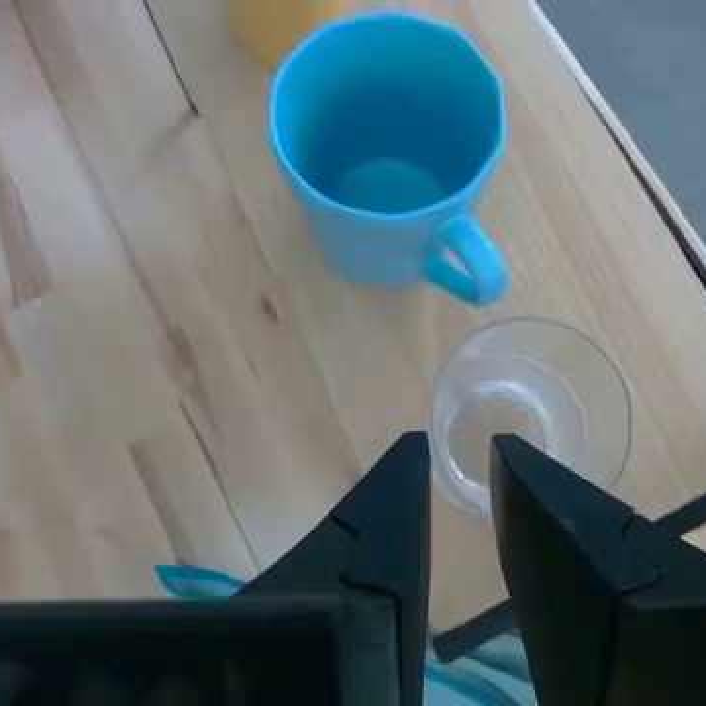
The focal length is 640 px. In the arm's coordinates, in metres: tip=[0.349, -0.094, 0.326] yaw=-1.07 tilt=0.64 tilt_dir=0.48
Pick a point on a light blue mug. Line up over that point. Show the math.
Light blue mug: at (389, 95)
Going straight down, the gripper lands at: (418, 514)
Offset right in the picture: about -0.020 m
Offset up in the picture: about 0.174 m
Picture right, in the arm's axes = (cos(yaw), sin(yaw)) = (cos(-1.07), sin(-1.07)) = (0.480, -0.877)
Picture up, in the arm's axes = (-sin(yaw), cos(yaw)) = (0.877, 0.480)
Move = offset right * picture right + offset up * picture up = -0.020 * (0.480, -0.877) + 0.174 * (0.877, 0.480) = (0.143, 0.101) m
Goal = tip + move = (0.349, -0.094) + (0.143, 0.101) = (0.492, 0.007) m
Length of the move = sqrt(0.143^2 + 0.101^2) = 0.175 m
Already lined up (within 0.02 m)? 0.175 >= 0.02, so no
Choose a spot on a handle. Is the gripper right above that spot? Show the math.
Handle: at (477, 283)
Going straight down, the gripper lands at: (418, 514)
Offset right in the picture: about 0.016 m
Offset up in the picture: about 0.081 m
Picture right, in the arm's axes = (cos(yaw), sin(yaw)) = (cos(-1.07), sin(-1.07)) = (0.480, -0.877)
Picture up, in the arm's axes = (-sin(yaw), cos(yaw)) = (0.877, 0.480)
Move = offset right * picture right + offset up * picture up = 0.016 * (0.480, -0.877) + 0.081 * (0.877, 0.480) = (0.079, 0.025) m
Goal = tip + move = (0.349, -0.094) + (0.079, 0.025) = (0.428, -0.069) m
Length of the move = sqrt(0.079^2 + 0.025^2) = 0.083 m
Lined up (within 0.02 m)? 0.083 >= 0.02, so no
